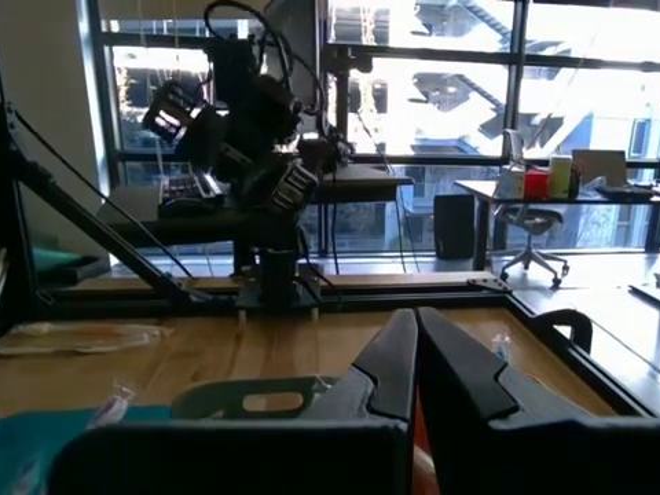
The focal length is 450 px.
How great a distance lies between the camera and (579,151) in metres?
2.45

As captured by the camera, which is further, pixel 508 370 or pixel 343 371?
pixel 343 371

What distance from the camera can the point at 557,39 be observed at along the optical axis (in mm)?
3385

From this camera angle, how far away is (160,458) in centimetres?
3.5

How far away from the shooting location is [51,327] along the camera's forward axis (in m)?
0.64

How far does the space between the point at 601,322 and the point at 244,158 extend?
2935 mm

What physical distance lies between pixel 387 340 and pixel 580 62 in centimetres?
423.3

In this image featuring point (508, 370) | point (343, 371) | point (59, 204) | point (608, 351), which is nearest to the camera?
point (508, 370)

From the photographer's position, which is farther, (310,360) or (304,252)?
(304,252)

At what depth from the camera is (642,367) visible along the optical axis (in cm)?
215.4

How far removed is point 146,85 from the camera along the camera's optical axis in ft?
10.71

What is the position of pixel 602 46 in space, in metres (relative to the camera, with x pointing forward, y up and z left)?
(3.399, 1.673, -2.259)

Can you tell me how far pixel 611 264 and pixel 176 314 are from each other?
403.2 cm

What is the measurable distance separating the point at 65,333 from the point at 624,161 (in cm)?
295.3

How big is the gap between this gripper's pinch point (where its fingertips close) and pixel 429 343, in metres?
0.02

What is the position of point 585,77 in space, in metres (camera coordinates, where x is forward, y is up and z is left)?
(3.463, 1.426, -2.136)

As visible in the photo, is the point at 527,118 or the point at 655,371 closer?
the point at 655,371

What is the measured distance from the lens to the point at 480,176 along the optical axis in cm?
363.3

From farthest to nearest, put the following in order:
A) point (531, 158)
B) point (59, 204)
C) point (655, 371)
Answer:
point (531, 158)
point (655, 371)
point (59, 204)

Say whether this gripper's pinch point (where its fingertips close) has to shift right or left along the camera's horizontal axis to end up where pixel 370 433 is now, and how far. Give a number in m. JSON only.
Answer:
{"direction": "left", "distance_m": 0.019}

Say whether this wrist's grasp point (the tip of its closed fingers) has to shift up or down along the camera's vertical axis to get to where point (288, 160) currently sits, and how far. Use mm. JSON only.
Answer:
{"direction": "up", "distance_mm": 118}

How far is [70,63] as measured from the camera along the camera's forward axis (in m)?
2.94

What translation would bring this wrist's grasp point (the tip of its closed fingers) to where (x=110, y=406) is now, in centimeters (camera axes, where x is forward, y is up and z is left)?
(23.9, -10.0, 18.5)

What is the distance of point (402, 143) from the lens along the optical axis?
3579mm

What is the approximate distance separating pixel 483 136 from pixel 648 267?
187.7cm

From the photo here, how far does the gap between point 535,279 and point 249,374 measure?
134.51 inches

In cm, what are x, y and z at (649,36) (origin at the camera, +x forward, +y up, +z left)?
(338.4, 177.1, -267.1)
